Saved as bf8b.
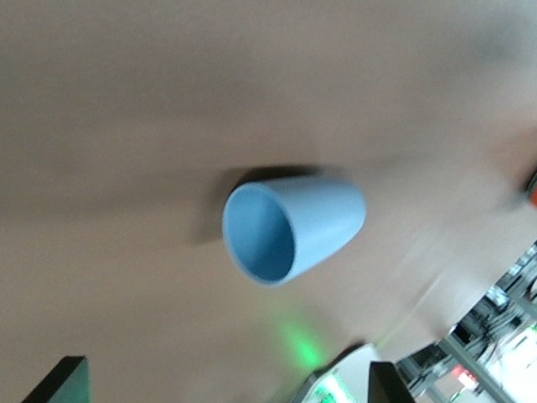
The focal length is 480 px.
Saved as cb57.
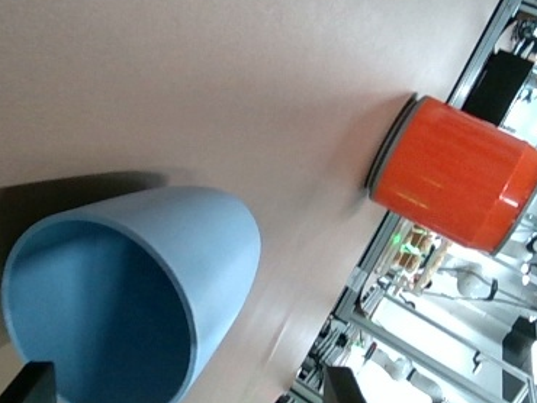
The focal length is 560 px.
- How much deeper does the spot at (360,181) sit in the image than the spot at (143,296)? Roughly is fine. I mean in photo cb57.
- 23 inches
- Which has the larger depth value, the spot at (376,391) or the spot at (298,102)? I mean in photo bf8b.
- The spot at (298,102)
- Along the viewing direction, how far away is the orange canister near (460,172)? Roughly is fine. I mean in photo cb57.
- 31 inches
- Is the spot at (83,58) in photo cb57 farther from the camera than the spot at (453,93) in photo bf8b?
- No
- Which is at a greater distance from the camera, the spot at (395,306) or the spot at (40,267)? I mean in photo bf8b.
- The spot at (395,306)
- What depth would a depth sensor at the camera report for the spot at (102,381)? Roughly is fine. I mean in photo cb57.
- 8 inches
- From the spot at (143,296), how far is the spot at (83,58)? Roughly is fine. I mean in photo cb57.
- 4 inches
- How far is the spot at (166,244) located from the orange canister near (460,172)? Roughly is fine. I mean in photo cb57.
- 27 inches
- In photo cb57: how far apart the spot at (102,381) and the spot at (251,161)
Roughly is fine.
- 8 inches
